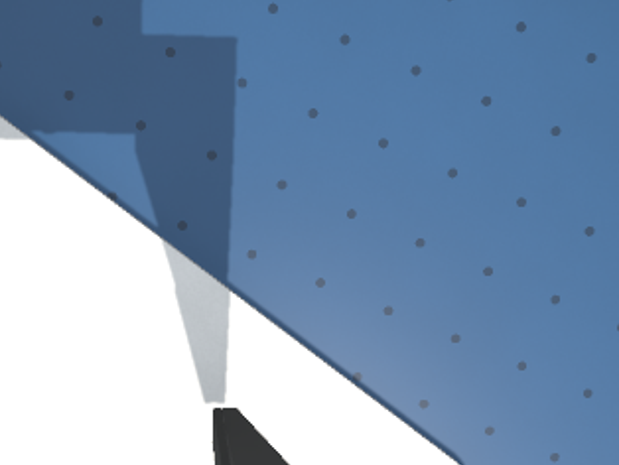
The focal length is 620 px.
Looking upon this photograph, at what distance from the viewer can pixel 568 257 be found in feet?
0.535

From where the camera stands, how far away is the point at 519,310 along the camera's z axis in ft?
0.532

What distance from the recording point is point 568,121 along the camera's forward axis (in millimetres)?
159

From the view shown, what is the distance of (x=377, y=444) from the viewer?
0.156 metres

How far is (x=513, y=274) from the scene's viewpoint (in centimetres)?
16.1

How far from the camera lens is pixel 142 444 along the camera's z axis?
0.145 metres

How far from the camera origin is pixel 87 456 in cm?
14.2

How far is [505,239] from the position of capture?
159mm

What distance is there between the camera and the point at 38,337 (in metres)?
0.137
